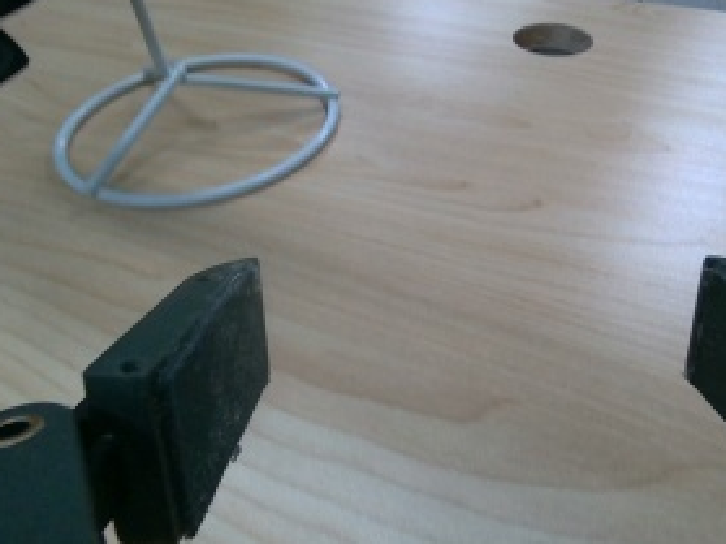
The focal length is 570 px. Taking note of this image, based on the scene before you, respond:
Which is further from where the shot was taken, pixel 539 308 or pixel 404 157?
pixel 404 157

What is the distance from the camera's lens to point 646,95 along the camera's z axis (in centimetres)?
28.3

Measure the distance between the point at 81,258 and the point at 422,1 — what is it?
0.290 m

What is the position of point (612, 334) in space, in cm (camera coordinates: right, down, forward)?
(8.4, 2.1, 18.1)

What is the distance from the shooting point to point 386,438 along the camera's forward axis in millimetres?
165

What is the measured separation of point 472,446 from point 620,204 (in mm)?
127

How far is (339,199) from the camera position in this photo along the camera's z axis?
0.802 feet

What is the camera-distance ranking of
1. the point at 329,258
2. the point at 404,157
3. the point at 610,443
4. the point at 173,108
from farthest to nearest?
the point at 173,108, the point at 404,157, the point at 329,258, the point at 610,443

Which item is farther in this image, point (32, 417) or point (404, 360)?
point (404, 360)

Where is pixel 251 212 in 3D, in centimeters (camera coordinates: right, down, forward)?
(-4.6, -2.5, 24.4)

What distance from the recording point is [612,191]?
23.1 centimetres

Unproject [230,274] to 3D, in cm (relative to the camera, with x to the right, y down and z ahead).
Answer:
(-2.0, 0.0, 9.2)

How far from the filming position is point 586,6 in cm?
37.0

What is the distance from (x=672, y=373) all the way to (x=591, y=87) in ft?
0.606

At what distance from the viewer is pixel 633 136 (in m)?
0.258

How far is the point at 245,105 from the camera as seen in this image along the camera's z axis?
308mm

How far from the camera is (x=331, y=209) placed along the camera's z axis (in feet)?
0.788

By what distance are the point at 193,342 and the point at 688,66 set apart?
33.2cm

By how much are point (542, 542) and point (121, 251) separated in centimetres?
18.5

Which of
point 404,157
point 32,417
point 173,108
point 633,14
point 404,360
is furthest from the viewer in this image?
point 633,14

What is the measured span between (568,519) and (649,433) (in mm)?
37

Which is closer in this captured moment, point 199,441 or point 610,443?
point 199,441

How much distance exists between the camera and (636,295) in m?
0.191
